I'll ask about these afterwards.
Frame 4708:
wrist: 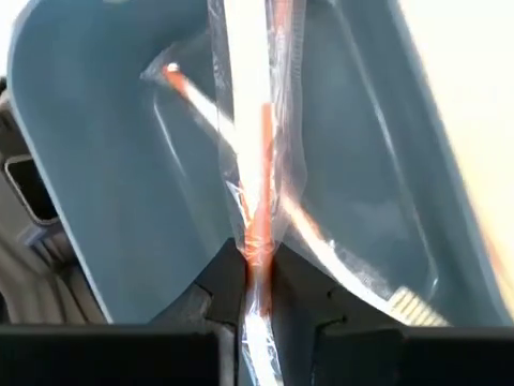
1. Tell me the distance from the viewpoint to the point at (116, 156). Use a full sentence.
In this image, the depth of the point at (116, 156) is roughly 16.5cm.
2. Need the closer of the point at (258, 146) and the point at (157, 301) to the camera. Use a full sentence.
When the point at (258, 146) and the point at (157, 301) are compared by distance to the camera, the closer is the point at (258, 146).
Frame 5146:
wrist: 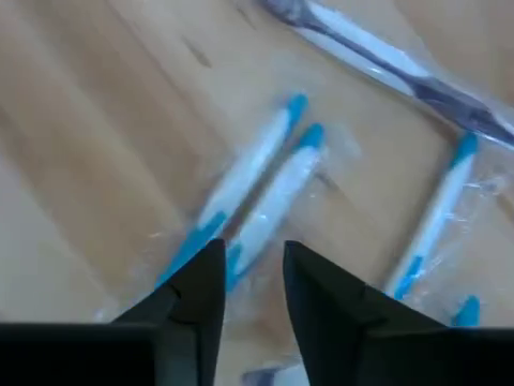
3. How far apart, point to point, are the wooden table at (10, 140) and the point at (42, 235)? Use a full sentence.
The distance of the wooden table at (10, 140) from the point at (42, 235) is about 4.3cm.
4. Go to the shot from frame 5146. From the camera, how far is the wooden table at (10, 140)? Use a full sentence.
The camera is separated from the wooden table at (10, 140) by 13.9cm.
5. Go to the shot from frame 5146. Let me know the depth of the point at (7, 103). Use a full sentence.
Along the camera's viewing axis, the point at (7, 103) is 13.9cm out.
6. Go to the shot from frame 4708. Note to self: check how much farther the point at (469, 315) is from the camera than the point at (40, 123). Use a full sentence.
The point at (469, 315) is farther from the camera than the point at (40, 123) by 2.5cm.
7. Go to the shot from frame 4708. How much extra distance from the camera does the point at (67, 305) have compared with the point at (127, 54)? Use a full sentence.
The depth of the point at (67, 305) minus the depth of the point at (127, 54) comes out to 28.7cm.
